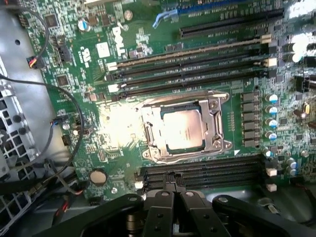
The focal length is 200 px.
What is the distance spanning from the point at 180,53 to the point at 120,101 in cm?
8.6

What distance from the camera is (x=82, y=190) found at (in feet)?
0.777

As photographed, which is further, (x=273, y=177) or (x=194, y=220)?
(x=273, y=177)

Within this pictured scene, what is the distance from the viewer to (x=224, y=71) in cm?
19.2

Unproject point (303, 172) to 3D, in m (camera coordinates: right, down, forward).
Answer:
(0.169, 0.061, 0.223)

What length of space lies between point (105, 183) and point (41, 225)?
3.65 inches

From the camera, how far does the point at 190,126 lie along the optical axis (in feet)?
0.681

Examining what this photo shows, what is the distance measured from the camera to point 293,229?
0.073 metres

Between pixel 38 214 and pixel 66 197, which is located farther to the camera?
pixel 38 214

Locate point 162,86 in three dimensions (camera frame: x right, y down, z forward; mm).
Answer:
(5, -35, 201)

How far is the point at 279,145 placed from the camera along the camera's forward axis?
21.4 cm

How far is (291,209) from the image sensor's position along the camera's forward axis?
0.202 m

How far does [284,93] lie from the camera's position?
19.5cm

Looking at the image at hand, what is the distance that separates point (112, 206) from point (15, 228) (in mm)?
235

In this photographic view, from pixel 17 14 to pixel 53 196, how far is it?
23.6cm

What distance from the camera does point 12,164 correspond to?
184mm
